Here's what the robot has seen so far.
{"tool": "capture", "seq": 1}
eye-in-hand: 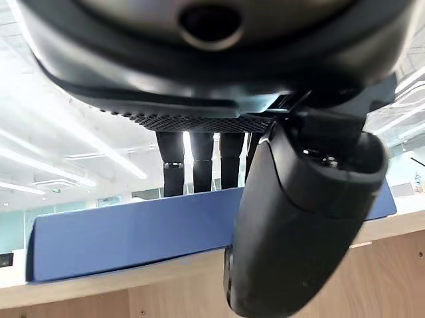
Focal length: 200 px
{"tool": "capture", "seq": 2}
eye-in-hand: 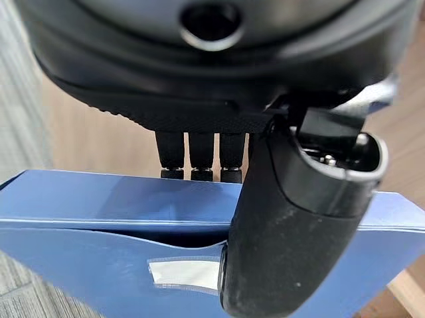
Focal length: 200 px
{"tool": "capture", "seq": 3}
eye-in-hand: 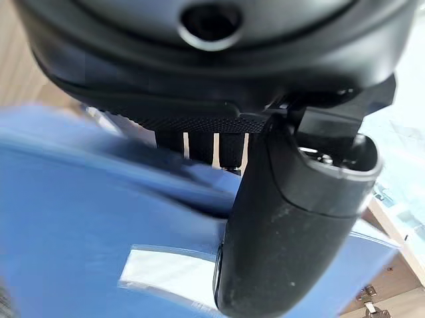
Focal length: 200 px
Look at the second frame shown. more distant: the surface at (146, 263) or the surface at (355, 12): surface at (146, 263)
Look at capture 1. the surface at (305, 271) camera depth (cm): 7.0
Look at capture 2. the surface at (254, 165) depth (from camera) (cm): 7.4
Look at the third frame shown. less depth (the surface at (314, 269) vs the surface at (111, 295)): surface at (314, 269)
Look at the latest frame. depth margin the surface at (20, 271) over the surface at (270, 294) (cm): 3.2
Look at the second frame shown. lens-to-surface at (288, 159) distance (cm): 6.1
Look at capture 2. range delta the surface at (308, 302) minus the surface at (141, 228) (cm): 6.7
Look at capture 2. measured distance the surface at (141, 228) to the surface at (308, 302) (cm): 15.3
